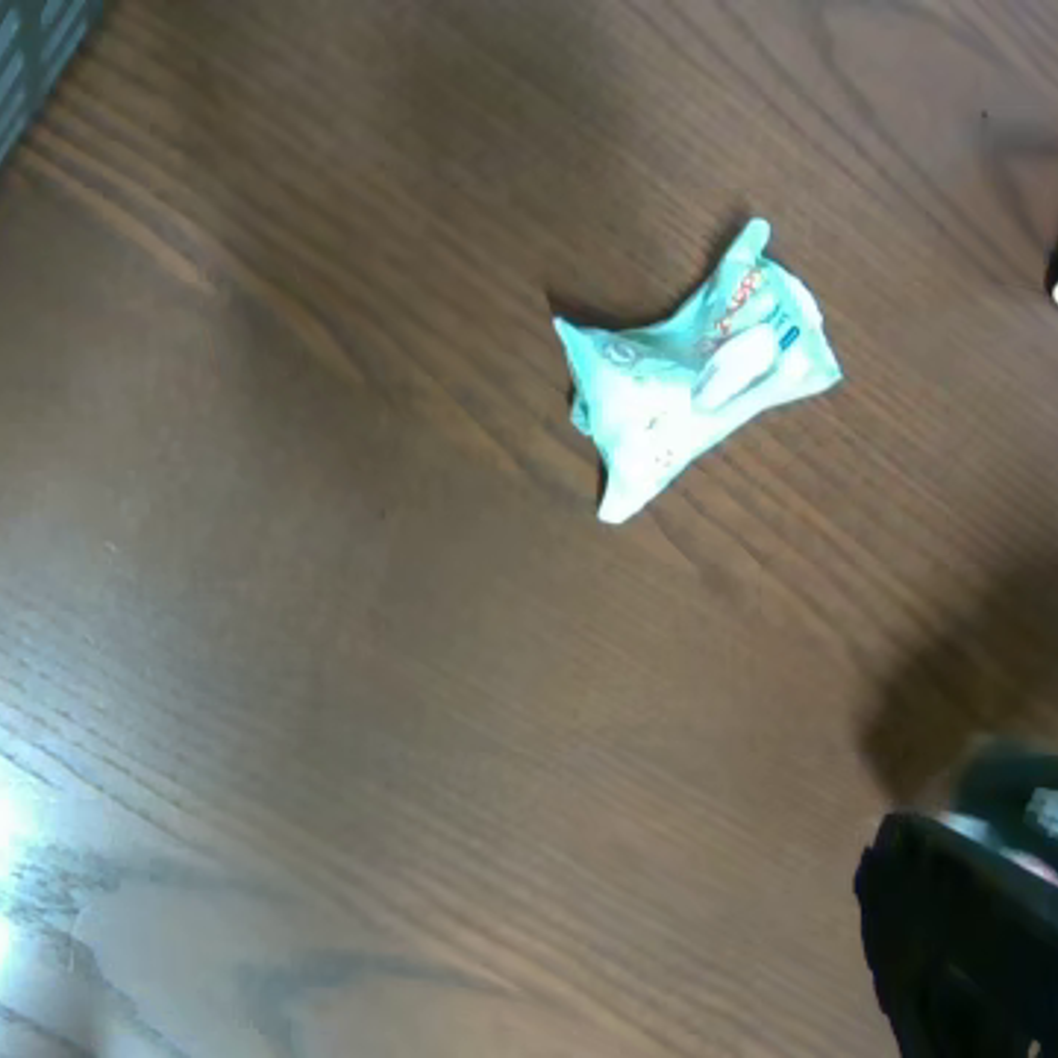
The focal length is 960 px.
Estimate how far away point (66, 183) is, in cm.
34.0
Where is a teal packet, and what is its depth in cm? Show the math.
Location: (683, 377)
Edges: (576, 426), (818, 305)
Size in pixels = √((818 - 576)² + (426 - 305)²) = 271 px
Actual size ≈ 10.7 cm
Distance from the camera = focal length · actual size / size in pixels = 960 · 10.7 / 271 = 37.9 cm
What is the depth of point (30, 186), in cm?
33.8
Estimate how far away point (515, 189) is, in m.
0.381
